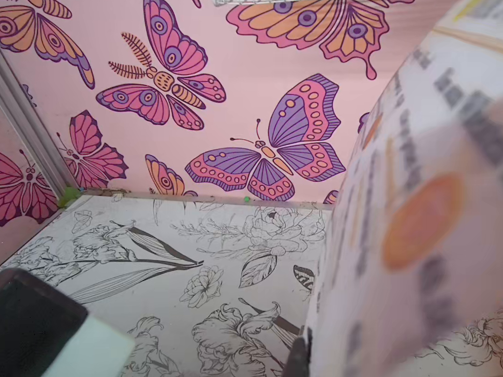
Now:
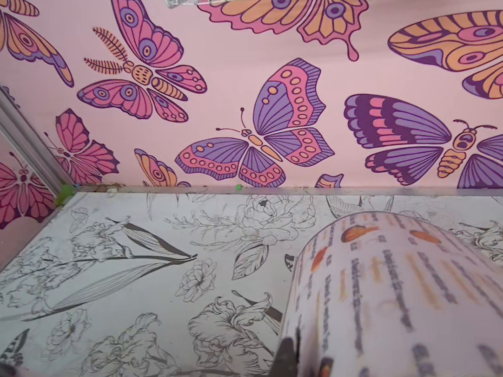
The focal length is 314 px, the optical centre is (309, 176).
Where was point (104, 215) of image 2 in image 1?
[109, 218]
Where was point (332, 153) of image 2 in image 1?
[343, 169]
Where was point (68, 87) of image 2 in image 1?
[88, 89]
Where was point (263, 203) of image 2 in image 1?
[272, 215]
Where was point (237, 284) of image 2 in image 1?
[244, 292]
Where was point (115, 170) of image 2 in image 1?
[123, 175]
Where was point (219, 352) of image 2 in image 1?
[224, 359]
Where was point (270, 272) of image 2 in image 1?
[278, 282]
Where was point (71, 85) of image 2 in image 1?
[91, 87]
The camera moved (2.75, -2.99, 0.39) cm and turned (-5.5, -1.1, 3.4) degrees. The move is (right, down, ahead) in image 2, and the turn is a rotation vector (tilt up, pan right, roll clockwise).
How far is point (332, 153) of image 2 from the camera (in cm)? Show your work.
Match in image 1: (343, 169)
Lens distortion: small
Corrected for the turn = (343, 169) rotated by (5.5, 1.1, -3.4) degrees = (348, 136)
Shift in y = 136 - 153 = -17 px
Pixels from centre = 136 - 176 = -40 px
Depth = (focal length * move down - pixels from centre * move ahead) / shift = (314 * (-2.99) - (-40) * 0.39) / (-17) = (-938.86 - (-15.6)) / (-17) = -923.26 / (-17) = 54.3 cm
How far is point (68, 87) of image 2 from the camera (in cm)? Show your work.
Match in image 1: (88, 89)
Lens distortion: small, but non-square pixels can throw off triangulation
Depth by eye ≈ 54.5 cm
